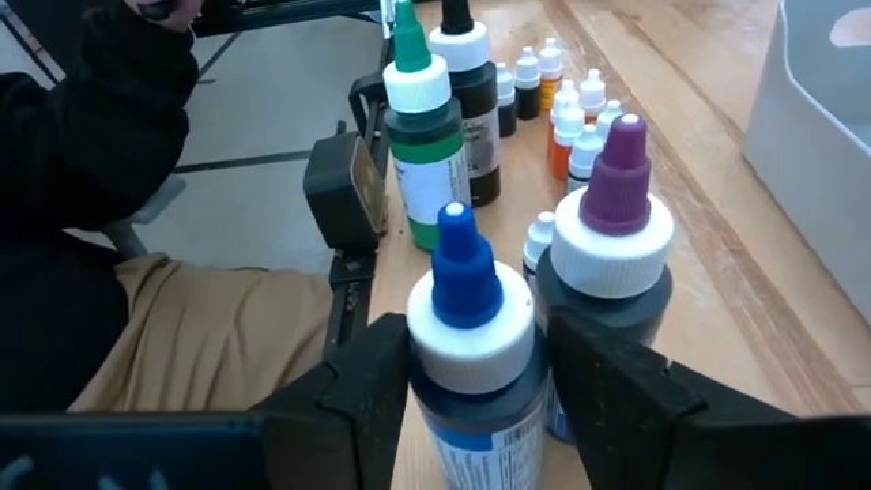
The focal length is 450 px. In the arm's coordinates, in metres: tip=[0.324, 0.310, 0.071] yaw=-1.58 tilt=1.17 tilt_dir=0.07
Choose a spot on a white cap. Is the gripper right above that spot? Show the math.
White cap: pixel (474, 351)
Going straight down, the gripper lands at: (480, 324)
Error right in the picture ≈ -0.001 m
Error up in the picture ≈ -0.016 m
Picture right, in the arm's axes = (cos(yaw), sin(yaw)) = (cos(-1.58), sin(-1.58)) = (-0.009, -1.000)
Picture up, in the arm's axes = (-sin(yaw), cos(yaw)) = (1.000, -0.009)
Move = error right * picture right + error up * picture up = -0.001 * (-0.009, -1.000) + (-0.016) * (1.000, -0.009) = (-0.016, 0.001) m
New position = tip + move = (0.324, 0.310) + (-0.016, 0.001) = (0.308, 0.311) m
Length of the move = sqrt((-0.016)^2 + 0.001^2) = 0.016 m
Lined up (within 0.02 m)? 0.016 < 0.02, so yes
